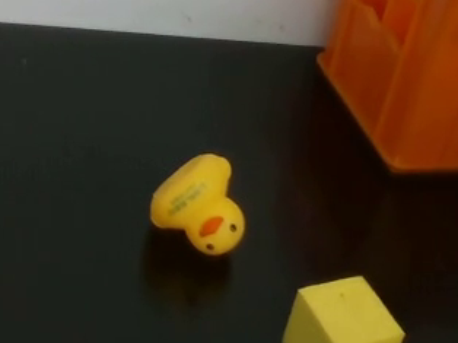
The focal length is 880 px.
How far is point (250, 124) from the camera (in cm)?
58.1
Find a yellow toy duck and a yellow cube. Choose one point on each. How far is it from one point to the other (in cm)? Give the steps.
Yellow toy duck: at (193, 202), depth ≈ 44.7 cm
Yellow cube: at (342, 340), depth ≈ 38.2 cm
Gap in the image plane ≈ 8.6 cm
Depth gap = 44.7 - 38.2 = 6.5 cm
Total distance = √(gap in the image plane² + depth gap²) = √(8.6² + 6.5²) = 10.8 cm
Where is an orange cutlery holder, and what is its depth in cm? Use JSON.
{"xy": [419, 62], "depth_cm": 53.3}
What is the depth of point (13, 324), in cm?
39.1
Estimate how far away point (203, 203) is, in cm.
44.7
